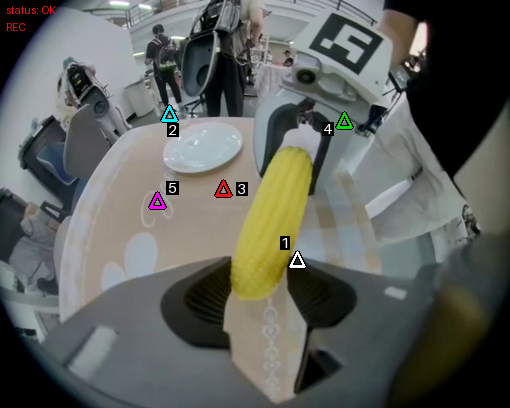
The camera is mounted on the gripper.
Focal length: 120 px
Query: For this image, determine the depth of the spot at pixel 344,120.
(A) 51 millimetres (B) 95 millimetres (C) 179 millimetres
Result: (B) 95 millimetres
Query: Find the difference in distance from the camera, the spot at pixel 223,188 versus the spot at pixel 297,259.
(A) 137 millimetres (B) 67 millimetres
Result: (B) 67 millimetres
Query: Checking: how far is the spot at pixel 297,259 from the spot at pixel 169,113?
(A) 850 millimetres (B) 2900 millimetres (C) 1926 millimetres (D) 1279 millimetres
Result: (B) 2900 millimetres
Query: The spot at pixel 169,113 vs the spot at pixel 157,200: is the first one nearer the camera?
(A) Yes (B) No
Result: (B) No
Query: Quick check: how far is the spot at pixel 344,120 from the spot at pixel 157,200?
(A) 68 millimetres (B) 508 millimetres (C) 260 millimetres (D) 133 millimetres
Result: (C) 260 millimetres
